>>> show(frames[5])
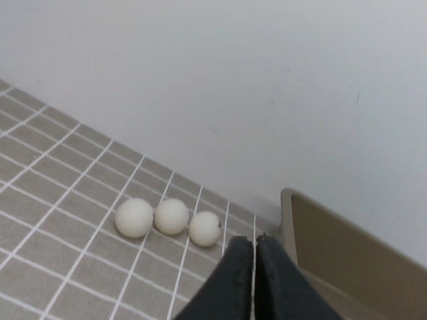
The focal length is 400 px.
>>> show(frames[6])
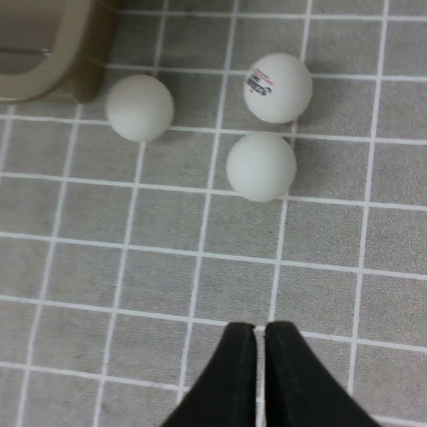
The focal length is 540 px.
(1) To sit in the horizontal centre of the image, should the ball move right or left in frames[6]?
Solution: right
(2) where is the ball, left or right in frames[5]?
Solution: left
